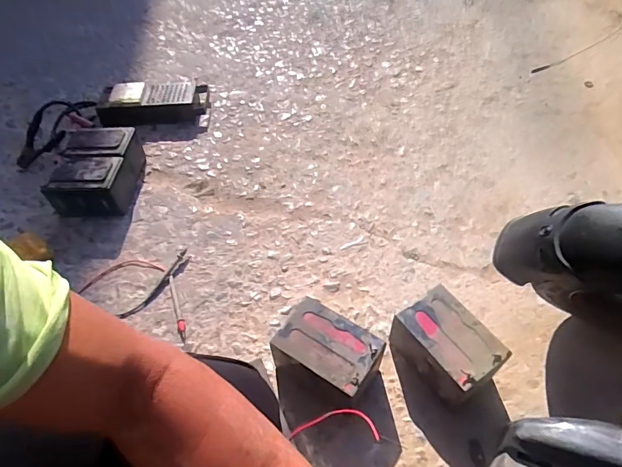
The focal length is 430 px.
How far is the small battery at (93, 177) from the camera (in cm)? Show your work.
Opposite edges: (41, 187), (138, 187)
Real size: about 21.8 cm
Apparent size = 138 - 41 = 97 px
Depth = focal length * real size / apparent size = 430 * 21.8 / 97 = 96.6 cm
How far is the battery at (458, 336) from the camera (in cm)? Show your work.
Opposite edges: (407, 307), (484, 384)
Real size: about 17.5 cm
Apparent size = sqrt((484 - 407)^2 + (384 - 307)^2) = 109 px
Depth = focal length * real size / apparent size = 430 * 17.5 / 109 = 69.0 cm
